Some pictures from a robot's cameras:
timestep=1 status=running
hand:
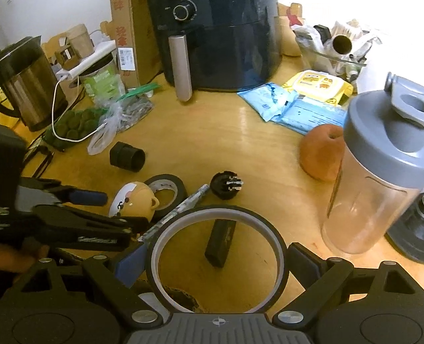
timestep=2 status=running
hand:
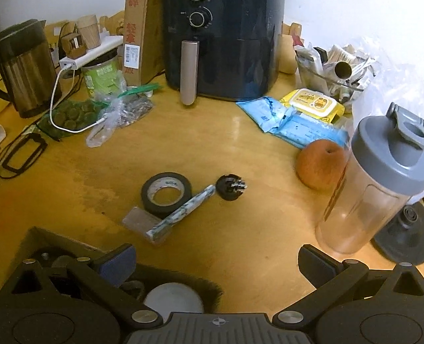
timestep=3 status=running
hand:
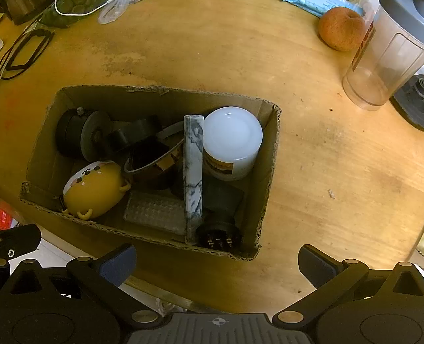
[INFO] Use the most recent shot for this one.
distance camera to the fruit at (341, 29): 29.6 centimetres
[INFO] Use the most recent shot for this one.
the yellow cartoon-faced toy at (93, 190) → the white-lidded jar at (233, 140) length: 13.6 centimetres
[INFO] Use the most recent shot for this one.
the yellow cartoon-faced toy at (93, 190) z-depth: 21.4 centimetres
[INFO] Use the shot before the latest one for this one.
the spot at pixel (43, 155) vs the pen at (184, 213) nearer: the pen at (184, 213)
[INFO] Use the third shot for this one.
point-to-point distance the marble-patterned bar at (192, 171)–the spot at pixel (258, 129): 6.9 centimetres
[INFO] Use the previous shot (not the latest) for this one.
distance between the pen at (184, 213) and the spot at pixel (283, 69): 54.9 centimetres
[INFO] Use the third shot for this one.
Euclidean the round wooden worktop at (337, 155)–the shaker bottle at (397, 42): 15.9 centimetres
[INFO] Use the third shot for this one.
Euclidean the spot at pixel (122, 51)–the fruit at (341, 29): 34.1 centimetres
